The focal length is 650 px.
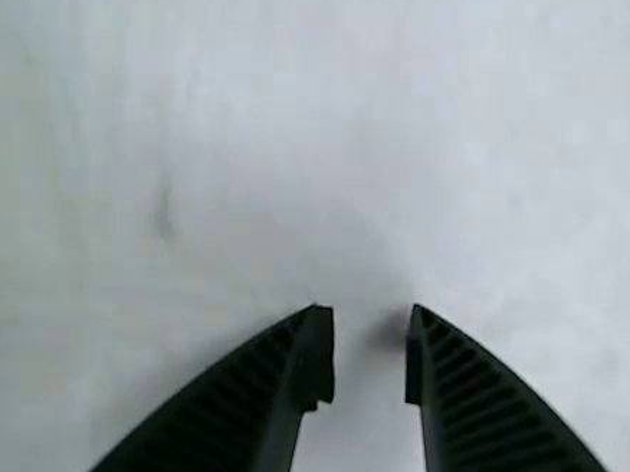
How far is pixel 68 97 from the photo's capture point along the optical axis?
0.502 feet

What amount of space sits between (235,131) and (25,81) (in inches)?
1.90

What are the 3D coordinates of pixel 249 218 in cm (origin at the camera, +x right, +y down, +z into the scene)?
(-1.5, -0.4, 15.4)

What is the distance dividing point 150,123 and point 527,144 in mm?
88

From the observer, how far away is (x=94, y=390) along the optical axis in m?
0.16

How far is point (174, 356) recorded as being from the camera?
0.16m

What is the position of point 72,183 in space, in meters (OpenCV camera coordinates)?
(-0.056, -0.012, 0.155)

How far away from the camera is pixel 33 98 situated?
15.3cm

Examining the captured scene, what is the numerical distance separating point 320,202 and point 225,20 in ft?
0.15

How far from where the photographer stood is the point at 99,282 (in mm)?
158

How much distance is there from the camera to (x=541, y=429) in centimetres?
9.4

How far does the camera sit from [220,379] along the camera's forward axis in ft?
0.37

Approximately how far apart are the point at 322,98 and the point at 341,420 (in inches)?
3.06

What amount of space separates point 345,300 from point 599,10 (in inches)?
3.53

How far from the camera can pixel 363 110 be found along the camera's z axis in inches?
5.90

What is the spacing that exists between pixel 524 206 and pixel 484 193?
1.0 centimetres

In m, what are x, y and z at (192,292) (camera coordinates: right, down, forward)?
(-0.029, 0.013, 0.157)

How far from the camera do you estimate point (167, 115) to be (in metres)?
0.15
